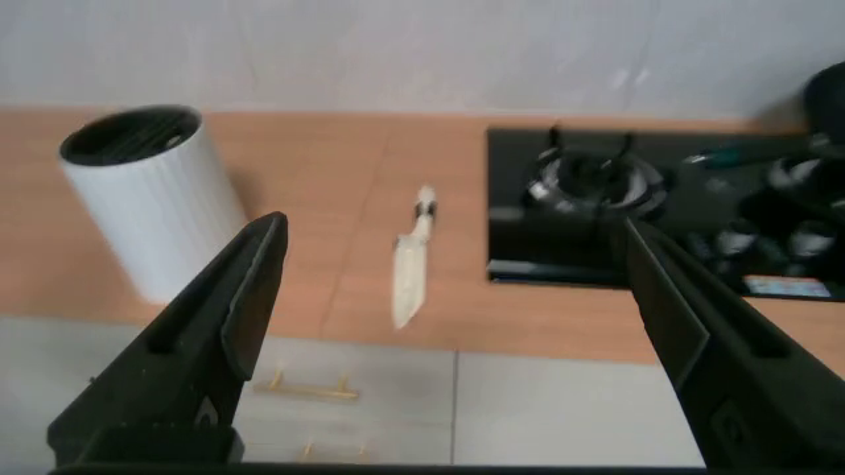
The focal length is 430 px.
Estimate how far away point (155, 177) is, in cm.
43.5
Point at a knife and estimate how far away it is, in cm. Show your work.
Pixel: (412, 257)
Endpoints: (394, 254), (427, 258)
Span in the image = √((427 - 394)² + (258 - 254)²) = 33 px
Real span ≈ 4.4 cm
Distance from the camera = focal length · real span / span in the image = 430 · 4.4 / 33 = 57.3 cm
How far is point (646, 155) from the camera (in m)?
0.736
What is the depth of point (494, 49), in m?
0.822
